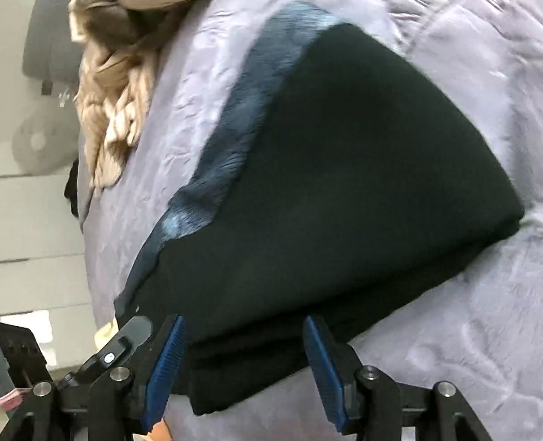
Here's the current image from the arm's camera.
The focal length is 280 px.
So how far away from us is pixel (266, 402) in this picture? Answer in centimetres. 19.9 centimetres
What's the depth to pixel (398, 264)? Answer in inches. 4.5 inches
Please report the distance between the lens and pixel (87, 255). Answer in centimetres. 87.8 centimetres
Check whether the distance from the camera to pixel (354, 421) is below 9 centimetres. yep
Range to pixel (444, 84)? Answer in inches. 4.3 inches
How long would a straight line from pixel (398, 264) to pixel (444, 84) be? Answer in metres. 0.096 metres
